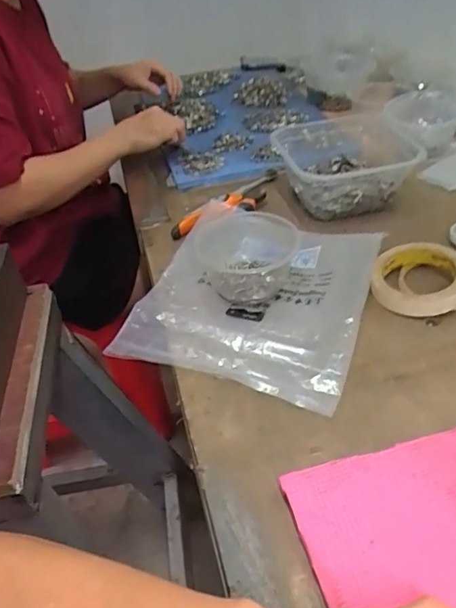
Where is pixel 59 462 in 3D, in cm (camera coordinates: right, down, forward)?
(-39.4, 37.2, 120.0)

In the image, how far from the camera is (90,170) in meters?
0.778

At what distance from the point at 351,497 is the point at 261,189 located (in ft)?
1.594

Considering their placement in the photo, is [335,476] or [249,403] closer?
[335,476]

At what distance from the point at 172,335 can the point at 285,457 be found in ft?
0.610

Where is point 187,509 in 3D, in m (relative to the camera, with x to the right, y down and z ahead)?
(-0.086, 0.433, 1.079)

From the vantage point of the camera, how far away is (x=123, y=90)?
38.98 inches

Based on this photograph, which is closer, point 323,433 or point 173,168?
point 323,433

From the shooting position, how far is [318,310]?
546 mm

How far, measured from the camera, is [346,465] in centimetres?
39.5

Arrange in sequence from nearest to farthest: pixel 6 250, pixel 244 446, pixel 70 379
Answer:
pixel 244 446 → pixel 6 250 → pixel 70 379

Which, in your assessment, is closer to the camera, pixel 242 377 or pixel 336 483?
pixel 336 483

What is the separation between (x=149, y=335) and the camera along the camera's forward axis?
53.5 centimetres

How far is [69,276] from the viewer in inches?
33.24

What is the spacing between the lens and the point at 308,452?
42.0cm

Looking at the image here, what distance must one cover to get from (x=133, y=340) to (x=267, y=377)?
14.8 centimetres

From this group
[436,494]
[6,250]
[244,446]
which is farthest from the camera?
[6,250]

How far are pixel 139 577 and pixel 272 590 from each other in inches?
3.81

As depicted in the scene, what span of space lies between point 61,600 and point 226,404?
0.213 m

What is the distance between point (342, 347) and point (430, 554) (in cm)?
19.9

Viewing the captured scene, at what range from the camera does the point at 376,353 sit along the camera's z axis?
493 mm

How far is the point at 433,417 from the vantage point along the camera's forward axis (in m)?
0.441

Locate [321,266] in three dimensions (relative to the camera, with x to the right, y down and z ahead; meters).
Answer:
(0.108, -0.043, 0.594)
